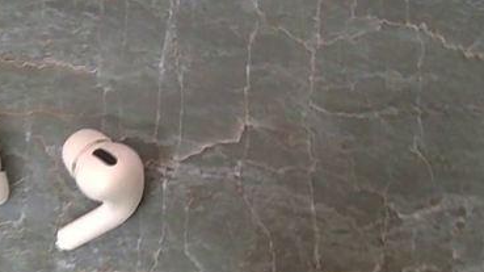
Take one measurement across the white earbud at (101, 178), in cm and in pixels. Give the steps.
Real size ≈ 2.5 cm
Edges: (98, 235), (104, 135)
Size in the image = √((104 - 98)² + (235 - 135)²) = 100 px
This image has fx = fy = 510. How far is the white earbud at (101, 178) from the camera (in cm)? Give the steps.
Distance from the camera = focal length × real size / size in the image = 510 × 2.5 / 100 = 12.8 cm
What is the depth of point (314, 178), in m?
0.114
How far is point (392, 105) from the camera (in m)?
0.107
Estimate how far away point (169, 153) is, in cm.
12.5
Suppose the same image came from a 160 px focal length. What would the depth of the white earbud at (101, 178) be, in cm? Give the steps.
Distance from the camera = focal length × real size / size in the image = 160 × 2.5 / 100 = 4.0 cm
